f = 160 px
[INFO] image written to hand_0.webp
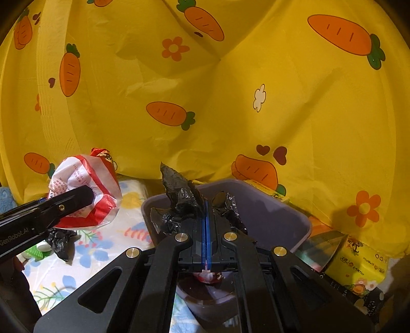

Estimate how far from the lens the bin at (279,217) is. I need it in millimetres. 270mm
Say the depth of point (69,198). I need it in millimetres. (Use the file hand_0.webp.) 91mm
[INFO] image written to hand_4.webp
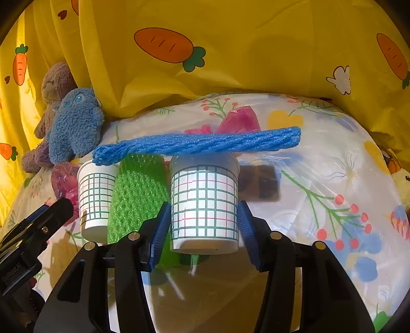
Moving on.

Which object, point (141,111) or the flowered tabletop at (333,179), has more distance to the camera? point (141,111)
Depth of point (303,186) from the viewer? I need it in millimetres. 150mm
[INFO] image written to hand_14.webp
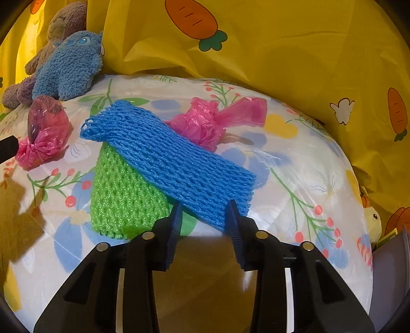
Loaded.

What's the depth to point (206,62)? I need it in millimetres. 288mm
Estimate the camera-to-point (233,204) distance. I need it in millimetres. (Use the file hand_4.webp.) 110mm
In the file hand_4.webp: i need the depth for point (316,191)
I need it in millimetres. 140mm
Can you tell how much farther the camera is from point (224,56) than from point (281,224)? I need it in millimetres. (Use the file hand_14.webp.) 132mm
